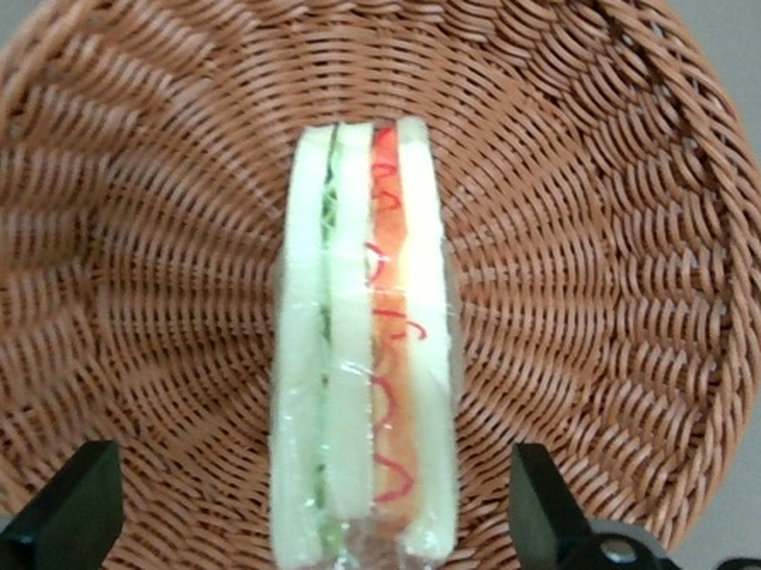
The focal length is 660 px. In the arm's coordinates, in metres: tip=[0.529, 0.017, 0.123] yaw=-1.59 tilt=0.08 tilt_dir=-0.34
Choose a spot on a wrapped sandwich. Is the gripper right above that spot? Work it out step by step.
Wrapped sandwich: at (365, 369)
Going straight down, the gripper lands at: (322, 440)
Gap right in the picture: about 0.012 m
Gap up in the picture: about 0.014 m
Picture right, in the arm's axes = (cos(yaw), sin(yaw)) = (cos(-1.59), sin(-1.59)) = (-0.019, -1.000)
Picture up, in the arm's axes = (-sin(yaw), cos(yaw)) = (1.000, -0.019)
Move = gap right * picture right + gap up * picture up = 0.012 * (-0.019, -1.000) + 0.014 * (1.000, -0.019) = (0.014, -0.012) m
Target = tip + move = (0.529, 0.017) + (0.014, -0.012) = (0.543, 0.005) m
Length of the move = sqrt(0.014^2 + (-0.012)^2) = 0.018 m
Lined up (within 0.02 m)? 0.018 < 0.02, so yes
